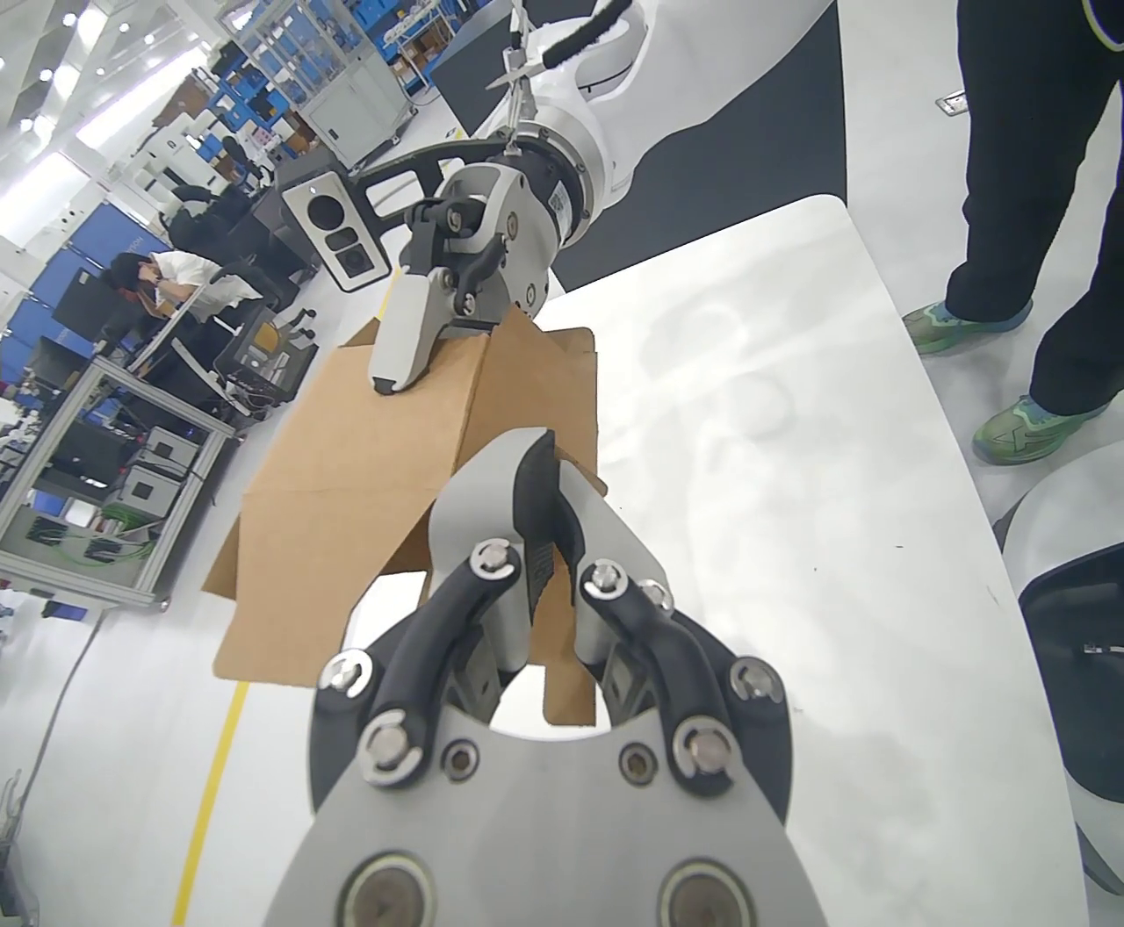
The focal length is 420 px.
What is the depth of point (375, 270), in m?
0.249
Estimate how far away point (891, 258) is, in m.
1.085
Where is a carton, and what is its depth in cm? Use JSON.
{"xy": [353, 458], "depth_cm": 15.2}
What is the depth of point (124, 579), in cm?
214.7
